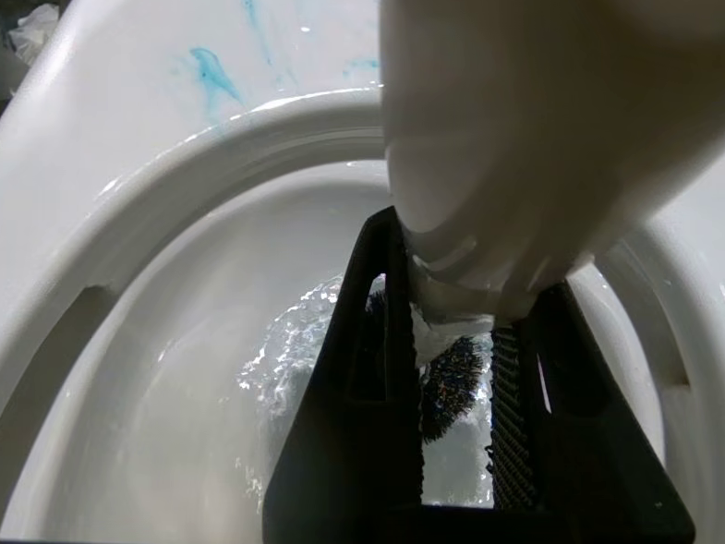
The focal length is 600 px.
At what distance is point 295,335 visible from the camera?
0.366 m

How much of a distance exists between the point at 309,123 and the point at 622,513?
0.205 m

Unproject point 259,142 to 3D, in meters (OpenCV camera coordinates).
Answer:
(-0.042, -0.054, 0.246)

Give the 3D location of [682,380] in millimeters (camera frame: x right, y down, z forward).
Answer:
(144, 49, 264)

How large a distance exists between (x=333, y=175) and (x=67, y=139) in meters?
0.117

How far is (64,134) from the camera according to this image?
23.2cm

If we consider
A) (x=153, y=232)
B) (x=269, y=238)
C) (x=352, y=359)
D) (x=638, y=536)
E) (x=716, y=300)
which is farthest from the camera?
(x=269, y=238)

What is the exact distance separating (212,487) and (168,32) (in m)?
0.242

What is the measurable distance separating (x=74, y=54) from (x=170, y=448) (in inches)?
8.10

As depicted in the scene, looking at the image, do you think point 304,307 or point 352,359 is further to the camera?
point 304,307

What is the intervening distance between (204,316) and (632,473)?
0.281 metres

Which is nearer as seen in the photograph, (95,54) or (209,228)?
(95,54)

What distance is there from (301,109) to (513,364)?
17.1cm

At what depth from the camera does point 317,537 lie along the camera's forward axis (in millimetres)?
68

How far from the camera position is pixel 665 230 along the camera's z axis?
0.756ft

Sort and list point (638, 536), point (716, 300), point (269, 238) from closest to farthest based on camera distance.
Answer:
point (638, 536)
point (716, 300)
point (269, 238)

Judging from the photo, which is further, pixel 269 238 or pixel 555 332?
pixel 269 238

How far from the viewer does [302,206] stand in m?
0.308

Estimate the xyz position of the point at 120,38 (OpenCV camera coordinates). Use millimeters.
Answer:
(-96, -93, 238)

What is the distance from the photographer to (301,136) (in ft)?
0.832

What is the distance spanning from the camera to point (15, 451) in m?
0.253

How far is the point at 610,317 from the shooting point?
29.3cm

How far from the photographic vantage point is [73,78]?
23.6 centimetres
